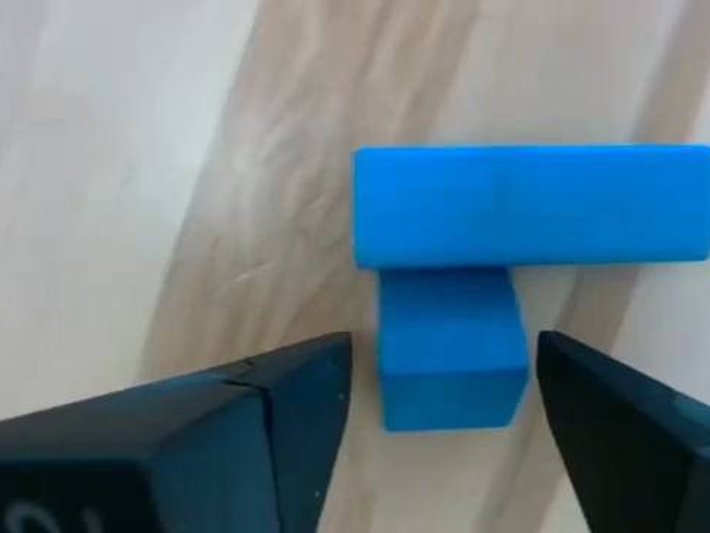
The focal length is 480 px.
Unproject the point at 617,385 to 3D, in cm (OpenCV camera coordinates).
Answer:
(4.2, 1.9, 7.2)

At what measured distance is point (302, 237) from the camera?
4.52 inches

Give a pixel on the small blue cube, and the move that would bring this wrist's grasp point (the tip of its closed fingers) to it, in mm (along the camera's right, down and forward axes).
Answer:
(451,345), offset (-1, -4, -11)

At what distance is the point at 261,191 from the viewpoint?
0.376 ft

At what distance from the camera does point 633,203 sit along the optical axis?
0.309 ft

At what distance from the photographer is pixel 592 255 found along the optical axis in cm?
9.6

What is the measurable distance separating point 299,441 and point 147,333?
0.065 meters

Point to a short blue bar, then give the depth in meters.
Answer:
(534,205), 0.096 meters

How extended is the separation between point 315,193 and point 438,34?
4.6cm

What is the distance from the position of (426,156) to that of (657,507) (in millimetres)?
71

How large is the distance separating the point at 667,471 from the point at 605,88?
8.7 cm

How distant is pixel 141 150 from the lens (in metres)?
0.116

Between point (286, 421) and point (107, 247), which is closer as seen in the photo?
point (286, 421)

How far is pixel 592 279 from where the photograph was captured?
111mm

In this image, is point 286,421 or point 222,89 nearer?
point 286,421

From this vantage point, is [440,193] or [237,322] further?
[237,322]

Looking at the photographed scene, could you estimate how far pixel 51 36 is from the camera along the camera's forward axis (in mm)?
115

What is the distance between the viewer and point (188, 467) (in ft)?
0.141

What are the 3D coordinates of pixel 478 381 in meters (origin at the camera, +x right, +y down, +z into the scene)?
(0.025, 0.023, 0.095)
